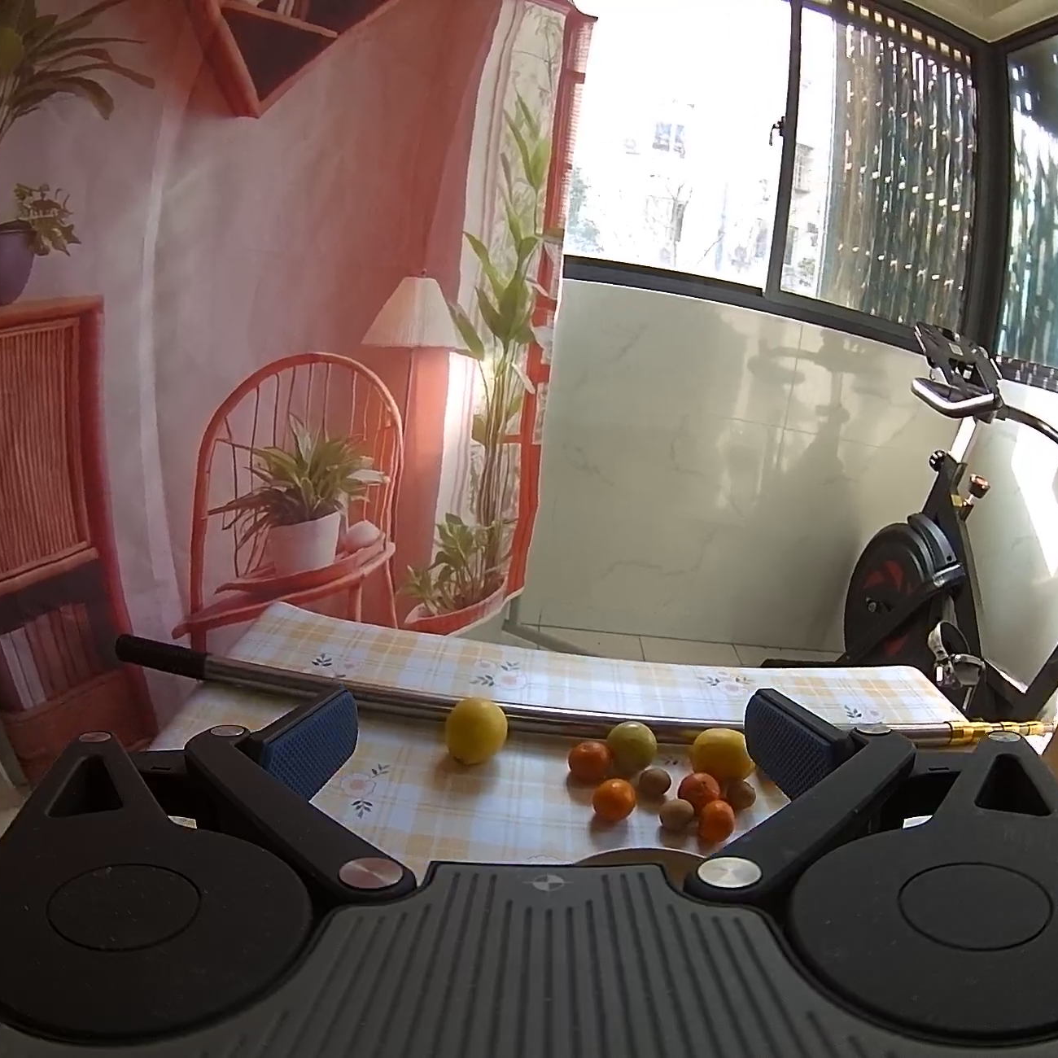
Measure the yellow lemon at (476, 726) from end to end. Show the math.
Real size ≈ 6.0 cm
Edge pixels: (476, 697), (476, 763)
Size in pixels = 763 - 697 = 66 px
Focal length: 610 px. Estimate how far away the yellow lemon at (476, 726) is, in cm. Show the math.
Depth = focal length * real size / size in pixels = 610 * 6.0 / 66 = 55.5 cm
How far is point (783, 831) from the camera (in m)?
0.07
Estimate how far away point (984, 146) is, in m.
1.26
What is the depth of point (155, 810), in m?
0.06
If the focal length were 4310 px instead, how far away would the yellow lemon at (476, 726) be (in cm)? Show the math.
Depth = focal length * real size / size in pixels = 4310 * 6.0 / 66 = 391.8 cm
